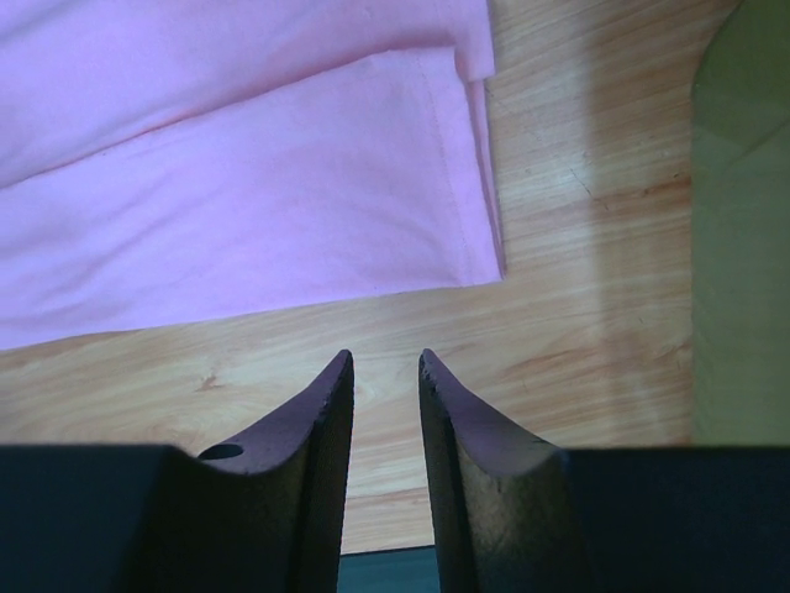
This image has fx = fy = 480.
<question>State whether the pink cloth at (174, 192) appears left or right of the gripper.</question>
<answer>Left.</answer>
<question>How far in the gripper's pointing direction does the pink cloth at (174, 192) lie beyond the fingertips, in m?</question>
<answer>About 0.141 m.</answer>
